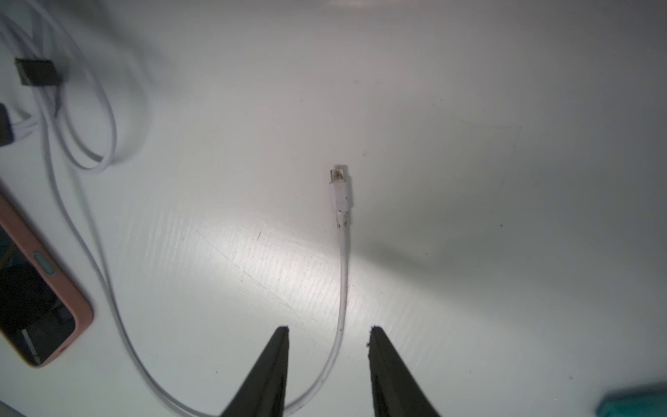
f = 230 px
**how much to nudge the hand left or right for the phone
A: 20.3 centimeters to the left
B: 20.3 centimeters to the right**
A: 20.3 centimeters to the left

